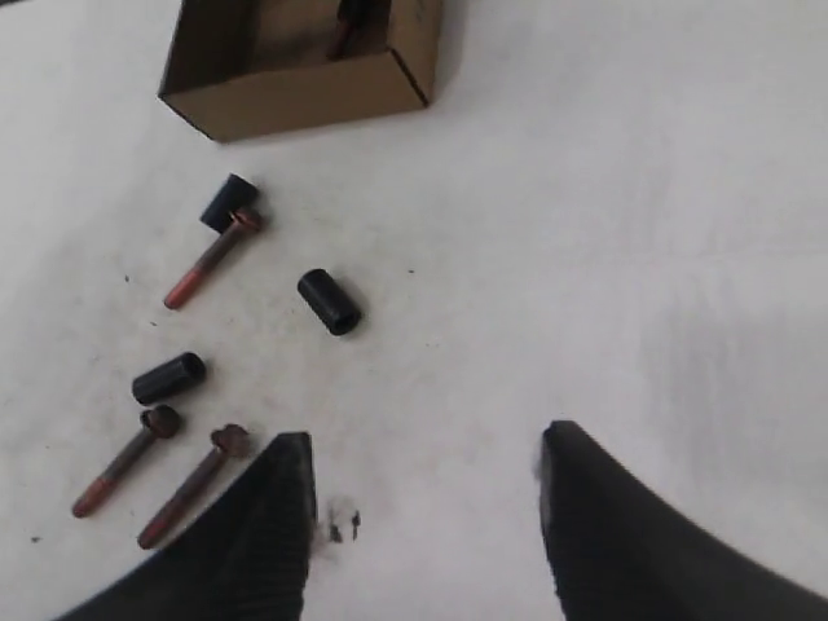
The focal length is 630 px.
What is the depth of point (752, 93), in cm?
27.6
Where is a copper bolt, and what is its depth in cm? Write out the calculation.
Position in the image: (246, 225)
Opposite edges: (164, 302), (255, 212)
Size in pixels = sqrt((255 - 164)^2 + (302 - 212)^2) = 128 px
True size ≈ 7.1 cm
Distance = focal length * true size / size in pixels = 630 * 7.1 / 128 = 34.9 cm
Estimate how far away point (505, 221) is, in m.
0.297
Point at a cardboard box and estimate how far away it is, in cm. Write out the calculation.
Position in the image: (260, 74)
Opposite edges: (166, 71), (434, 71)
Size in pixels = 434 - 166 = 268 px
True size ≈ 15.0 cm
Distance = focal length * true size / size in pixels = 630 * 15.0 / 268 = 35.3 cm
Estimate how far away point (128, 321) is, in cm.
35.8
